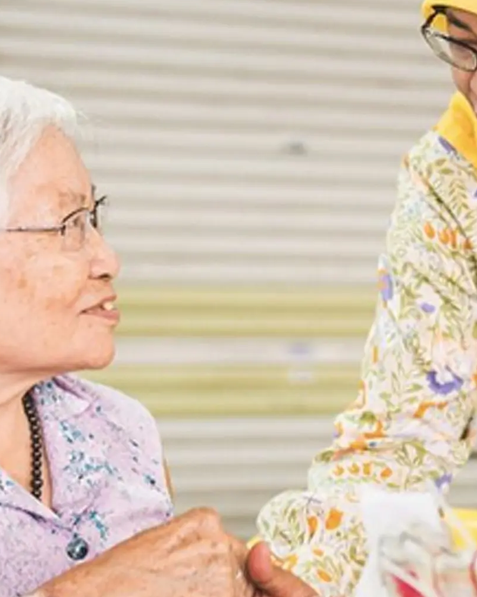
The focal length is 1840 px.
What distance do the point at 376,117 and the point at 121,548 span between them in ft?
15.0

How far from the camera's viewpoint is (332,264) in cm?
654

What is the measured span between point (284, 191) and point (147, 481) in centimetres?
397

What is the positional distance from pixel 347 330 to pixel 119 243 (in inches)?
35.9

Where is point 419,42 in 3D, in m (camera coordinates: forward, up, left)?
(6.59, 0.92, -0.65)

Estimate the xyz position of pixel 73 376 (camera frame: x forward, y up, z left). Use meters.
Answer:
(2.61, -0.11, 0.23)

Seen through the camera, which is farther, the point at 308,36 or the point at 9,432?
the point at 308,36

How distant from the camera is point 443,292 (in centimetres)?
265

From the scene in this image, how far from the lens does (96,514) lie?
2.40 m

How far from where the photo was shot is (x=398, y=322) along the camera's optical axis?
2.66 meters

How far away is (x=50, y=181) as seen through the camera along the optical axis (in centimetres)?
236

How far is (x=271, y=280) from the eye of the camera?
6416 millimetres

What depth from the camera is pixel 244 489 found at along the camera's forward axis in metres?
6.31

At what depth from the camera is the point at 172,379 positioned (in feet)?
20.3

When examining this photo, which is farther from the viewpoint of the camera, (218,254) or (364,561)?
(218,254)

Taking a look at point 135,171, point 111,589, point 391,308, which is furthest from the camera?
point 135,171

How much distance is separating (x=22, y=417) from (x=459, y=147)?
77cm

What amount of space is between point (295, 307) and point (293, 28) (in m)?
0.97

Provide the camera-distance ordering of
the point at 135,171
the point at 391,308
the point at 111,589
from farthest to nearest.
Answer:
the point at 135,171
the point at 391,308
the point at 111,589

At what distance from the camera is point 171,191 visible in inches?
245

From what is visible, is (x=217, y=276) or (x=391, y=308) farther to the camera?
(x=217, y=276)

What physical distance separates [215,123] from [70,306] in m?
4.00

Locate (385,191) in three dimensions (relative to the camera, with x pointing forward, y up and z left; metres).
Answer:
(6.66, 0.39, -0.53)
